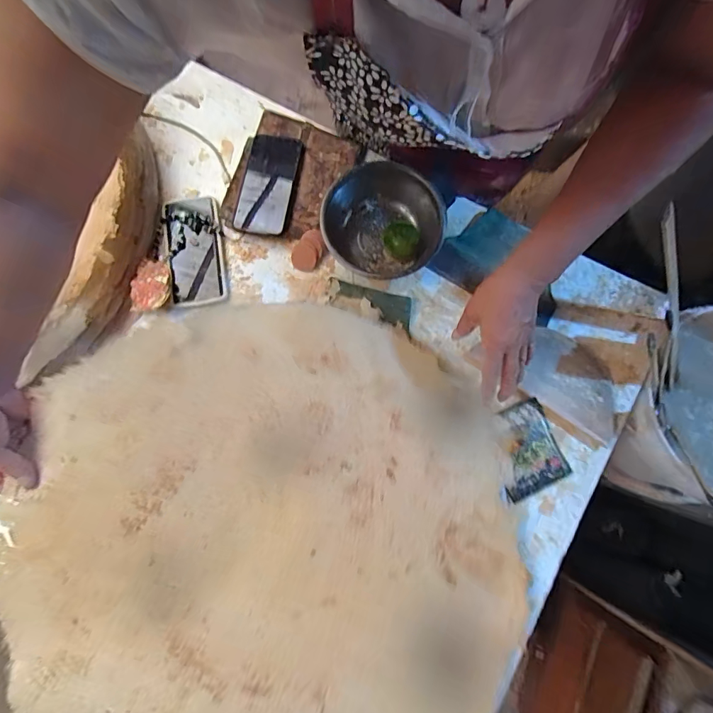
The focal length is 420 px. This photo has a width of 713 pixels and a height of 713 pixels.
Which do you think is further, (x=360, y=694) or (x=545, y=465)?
(x=545, y=465)

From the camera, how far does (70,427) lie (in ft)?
1.464

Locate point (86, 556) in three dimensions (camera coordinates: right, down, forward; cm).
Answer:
(-30.3, 22.4, 47.1)

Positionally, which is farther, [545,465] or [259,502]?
[545,465]

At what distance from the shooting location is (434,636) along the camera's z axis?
0.505 meters

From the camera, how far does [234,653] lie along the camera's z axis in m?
0.492

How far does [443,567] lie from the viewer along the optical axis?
0.504 meters

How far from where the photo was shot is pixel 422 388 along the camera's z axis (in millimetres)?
533

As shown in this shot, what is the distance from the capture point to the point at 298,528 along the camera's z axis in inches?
19.89

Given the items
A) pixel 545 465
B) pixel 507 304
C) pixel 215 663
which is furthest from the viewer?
pixel 545 465

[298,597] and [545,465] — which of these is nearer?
[298,597]

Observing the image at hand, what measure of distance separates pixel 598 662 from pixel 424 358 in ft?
2.759

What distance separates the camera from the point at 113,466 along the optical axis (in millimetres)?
458

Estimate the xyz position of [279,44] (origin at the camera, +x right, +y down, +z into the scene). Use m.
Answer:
(-0.247, -1.005, 1.354)

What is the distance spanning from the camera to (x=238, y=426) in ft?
1.638

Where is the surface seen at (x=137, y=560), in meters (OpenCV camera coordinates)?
(-0.251, 0.233, 0.482)

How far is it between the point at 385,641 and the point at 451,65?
57.8 cm

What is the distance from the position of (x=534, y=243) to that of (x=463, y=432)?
24.2 cm

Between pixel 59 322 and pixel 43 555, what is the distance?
267 mm

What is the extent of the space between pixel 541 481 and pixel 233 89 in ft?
2.427

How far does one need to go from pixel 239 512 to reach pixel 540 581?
0.390 m

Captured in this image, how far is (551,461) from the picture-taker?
0.559 metres

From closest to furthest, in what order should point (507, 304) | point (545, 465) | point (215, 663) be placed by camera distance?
point (507, 304) → point (215, 663) → point (545, 465)
